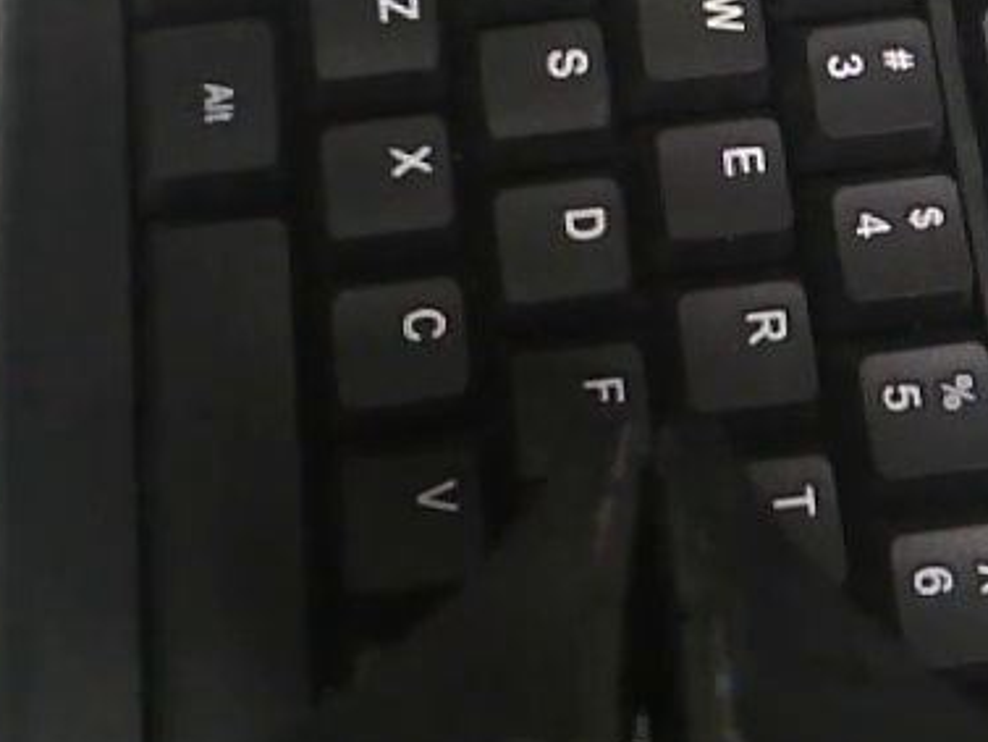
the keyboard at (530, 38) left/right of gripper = left
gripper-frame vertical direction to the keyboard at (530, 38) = up
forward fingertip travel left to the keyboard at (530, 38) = 4.7cm
